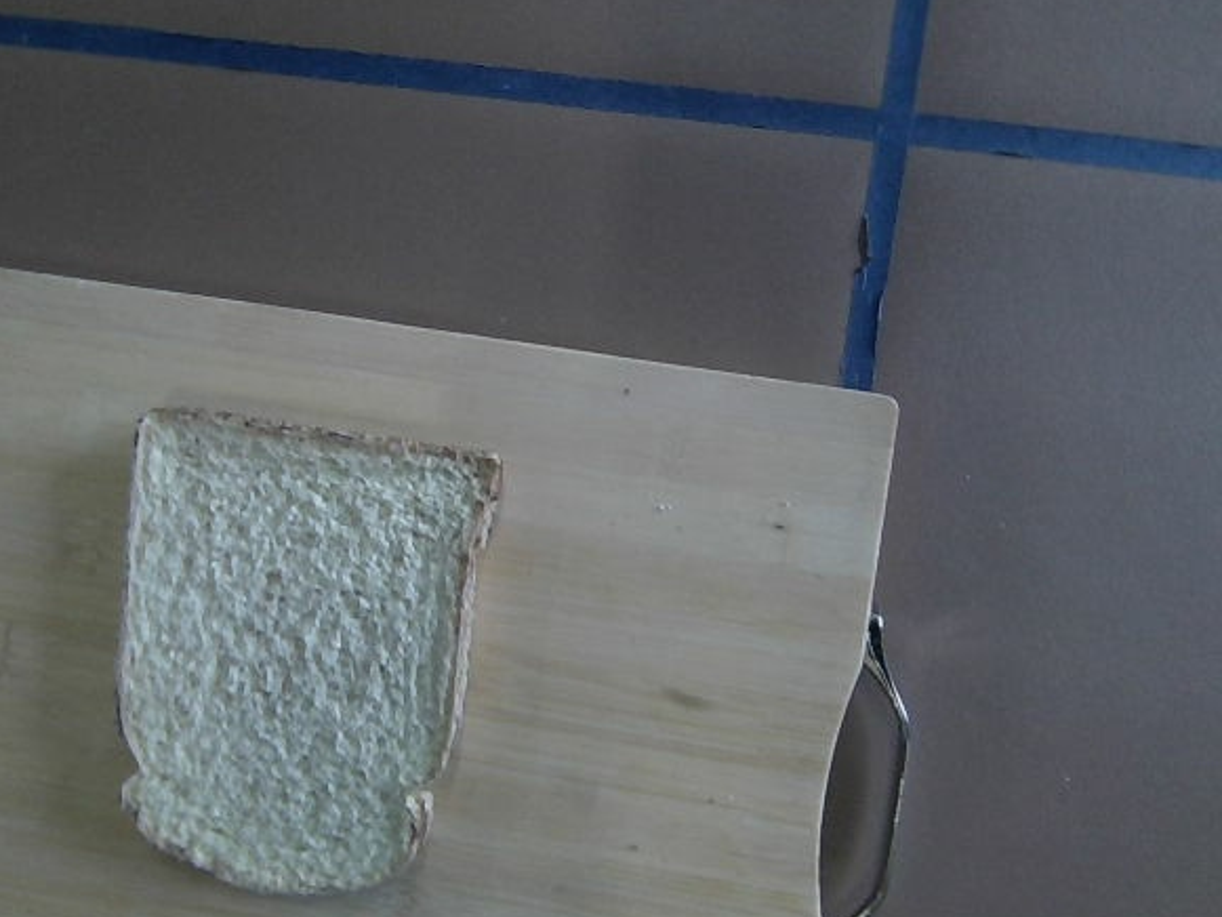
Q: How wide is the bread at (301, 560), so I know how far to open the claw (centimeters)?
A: 10.6 cm
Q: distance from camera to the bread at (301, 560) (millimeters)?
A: 296 mm
